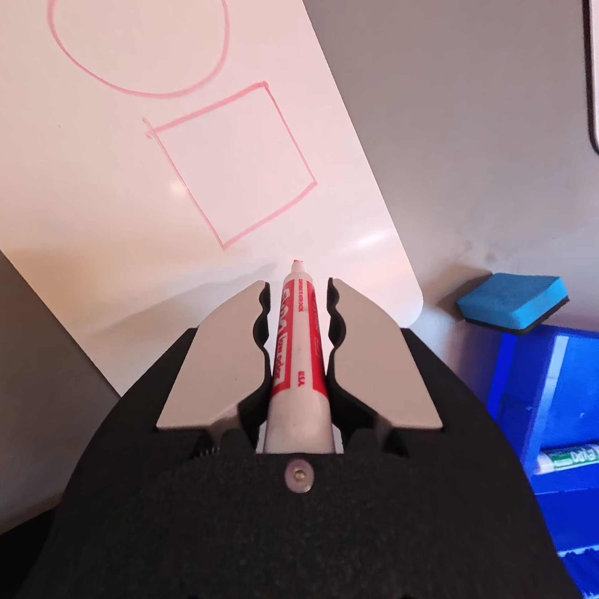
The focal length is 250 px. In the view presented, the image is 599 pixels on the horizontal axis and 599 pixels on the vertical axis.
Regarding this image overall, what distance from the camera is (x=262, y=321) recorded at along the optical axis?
10.0 cm

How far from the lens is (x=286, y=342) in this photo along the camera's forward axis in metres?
0.086

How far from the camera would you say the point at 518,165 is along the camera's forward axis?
0.694ft

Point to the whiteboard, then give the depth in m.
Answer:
(97, 194), 0.151 m

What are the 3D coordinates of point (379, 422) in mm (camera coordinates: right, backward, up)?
(20, -64, -31)

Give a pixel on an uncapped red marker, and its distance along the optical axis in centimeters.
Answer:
(296, 350), 8.2 centimeters

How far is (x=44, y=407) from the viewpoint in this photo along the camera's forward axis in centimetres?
16.3

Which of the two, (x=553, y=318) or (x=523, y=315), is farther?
(x=553, y=318)

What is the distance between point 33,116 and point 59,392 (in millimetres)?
164

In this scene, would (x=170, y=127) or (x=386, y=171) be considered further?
(x=386, y=171)

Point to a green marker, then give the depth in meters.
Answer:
(570, 458), 0.253 meters

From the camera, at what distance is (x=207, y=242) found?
0.169 m

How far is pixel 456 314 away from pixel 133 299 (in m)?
0.253

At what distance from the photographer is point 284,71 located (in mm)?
163

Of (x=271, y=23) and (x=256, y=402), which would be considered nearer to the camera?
(x=256, y=402)

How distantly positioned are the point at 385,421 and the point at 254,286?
0.264 ft

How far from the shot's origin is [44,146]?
0.142 metres

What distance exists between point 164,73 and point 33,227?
0.390 ft

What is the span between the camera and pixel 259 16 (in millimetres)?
155

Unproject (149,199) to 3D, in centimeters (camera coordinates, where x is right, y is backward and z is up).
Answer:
(-9.4, -15.7, 6.2)
